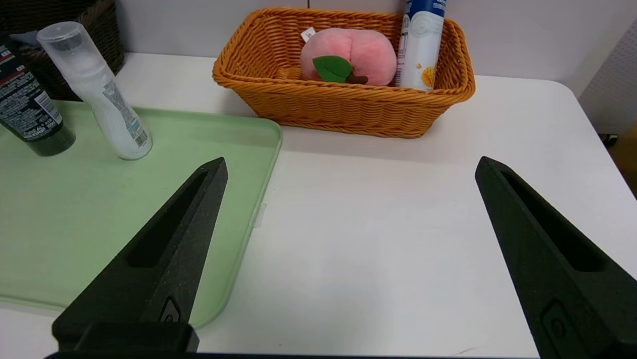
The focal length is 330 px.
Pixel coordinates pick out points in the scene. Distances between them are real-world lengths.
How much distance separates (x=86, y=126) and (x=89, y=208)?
152 millimetres

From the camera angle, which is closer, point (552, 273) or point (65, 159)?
point (552, 273)

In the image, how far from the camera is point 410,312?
274 mm

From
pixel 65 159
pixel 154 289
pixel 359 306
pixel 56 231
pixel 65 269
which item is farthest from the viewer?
pixel 65 159

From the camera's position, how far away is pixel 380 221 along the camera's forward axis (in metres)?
0.339

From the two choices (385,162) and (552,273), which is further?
(385,162)

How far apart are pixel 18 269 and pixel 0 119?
0.166 metres

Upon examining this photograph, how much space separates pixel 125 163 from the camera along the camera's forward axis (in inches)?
15.60

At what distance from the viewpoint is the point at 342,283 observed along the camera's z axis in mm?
293

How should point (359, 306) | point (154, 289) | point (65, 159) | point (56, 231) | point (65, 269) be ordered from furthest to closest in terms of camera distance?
point (65, 159), point (56, 231), point (65, 269), point (359, 306), point (154, 289)

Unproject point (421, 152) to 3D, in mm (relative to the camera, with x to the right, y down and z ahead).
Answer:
(128, -33, 406)

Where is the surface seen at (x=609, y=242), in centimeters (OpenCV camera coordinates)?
(28.9, 6.3, 31.9)

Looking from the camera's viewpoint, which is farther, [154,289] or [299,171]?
[299,171]

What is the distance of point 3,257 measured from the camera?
31.3 cm

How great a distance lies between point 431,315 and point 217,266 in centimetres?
19.5

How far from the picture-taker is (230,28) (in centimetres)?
52.2

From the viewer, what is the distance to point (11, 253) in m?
0.316

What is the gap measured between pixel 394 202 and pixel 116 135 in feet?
1.048

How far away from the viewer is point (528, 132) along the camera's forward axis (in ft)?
1.413

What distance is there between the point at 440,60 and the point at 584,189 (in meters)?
0.233

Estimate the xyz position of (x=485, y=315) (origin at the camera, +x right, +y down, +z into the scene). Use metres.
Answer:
(0.141, 0.115, 0.272)

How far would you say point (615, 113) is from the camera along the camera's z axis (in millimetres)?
1124

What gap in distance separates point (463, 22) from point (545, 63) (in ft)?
0.486
